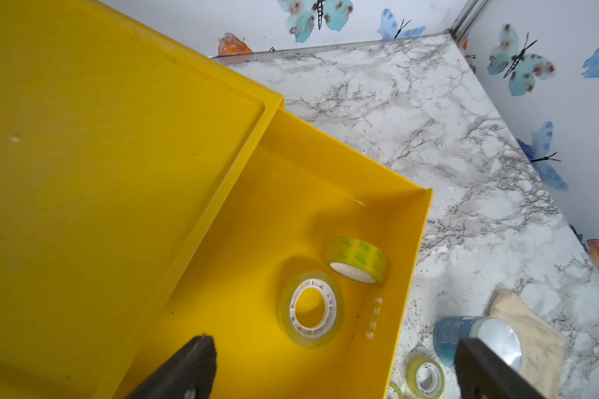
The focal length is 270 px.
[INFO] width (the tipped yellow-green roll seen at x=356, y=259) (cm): 3
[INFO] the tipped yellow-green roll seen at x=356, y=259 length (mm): 42
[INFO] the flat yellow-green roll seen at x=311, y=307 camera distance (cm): 20
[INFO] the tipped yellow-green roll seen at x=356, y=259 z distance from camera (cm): 19
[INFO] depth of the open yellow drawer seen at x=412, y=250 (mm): 182
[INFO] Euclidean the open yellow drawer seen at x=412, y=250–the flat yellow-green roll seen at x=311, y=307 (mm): 83
